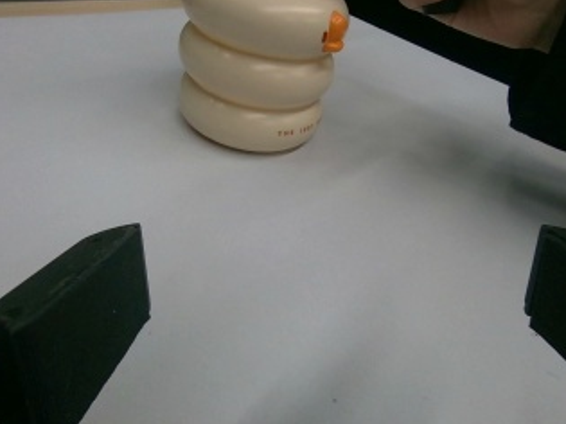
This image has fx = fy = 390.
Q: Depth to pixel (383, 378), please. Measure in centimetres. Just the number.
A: 16.7
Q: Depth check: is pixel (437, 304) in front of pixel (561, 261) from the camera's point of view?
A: no
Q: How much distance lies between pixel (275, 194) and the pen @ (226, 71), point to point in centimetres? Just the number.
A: not visible
